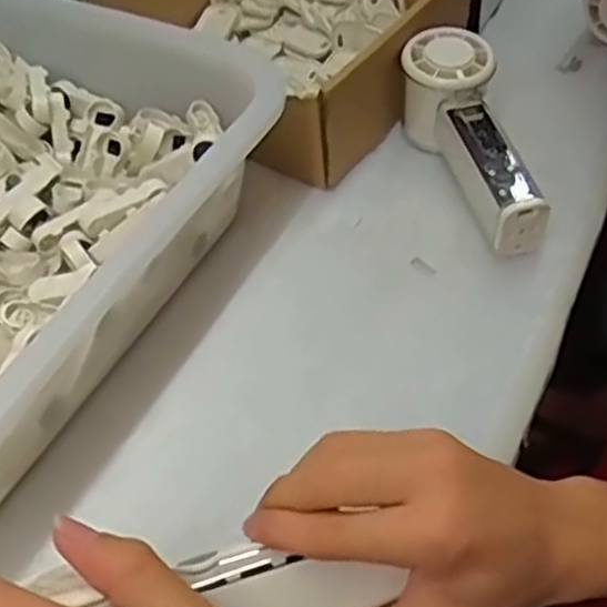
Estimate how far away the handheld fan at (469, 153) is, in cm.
47.6
